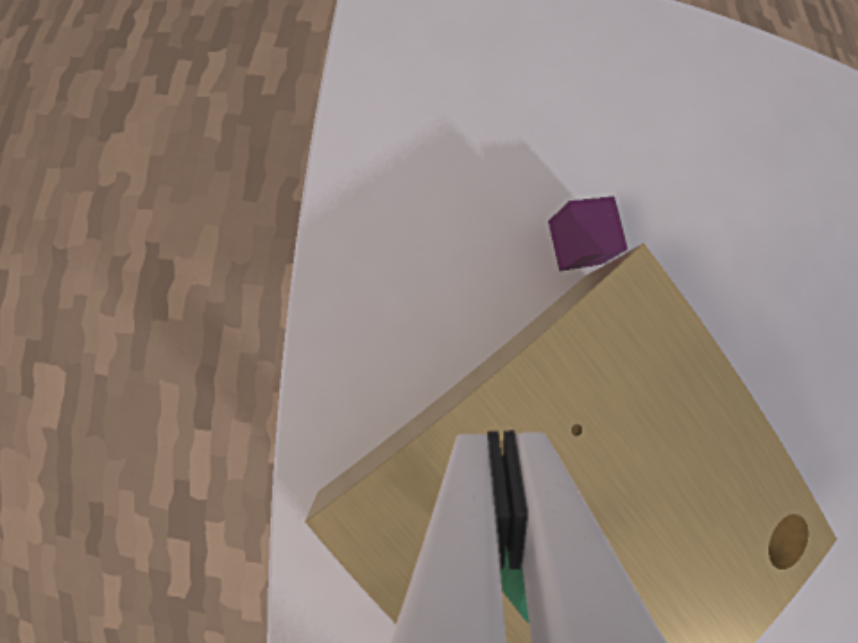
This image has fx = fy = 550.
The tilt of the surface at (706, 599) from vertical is 90 degrees.
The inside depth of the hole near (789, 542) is 1.5cm.
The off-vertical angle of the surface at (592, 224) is 90 degrees.
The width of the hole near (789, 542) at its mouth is 2.9cm.
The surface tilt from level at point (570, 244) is 89 degrees.
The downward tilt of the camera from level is 80 degrees.
